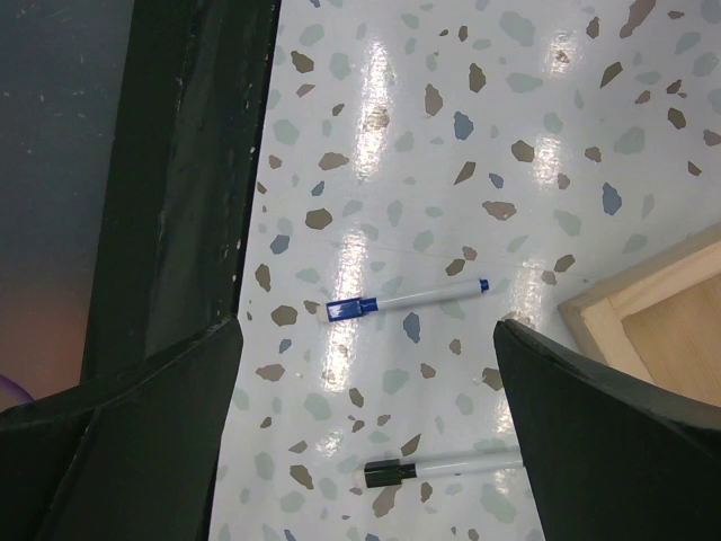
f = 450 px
Question: Would the blue-capped marker @ (349, 309) be close enough for the gripper if its fingertips can move just 7.7cm? Yes or no?
Answer: no

Question: Is the white marker @ (384, 472) beyond a 10cm straight-line reach from the fingertips of the gripper? Yes or no?
Answer: yes

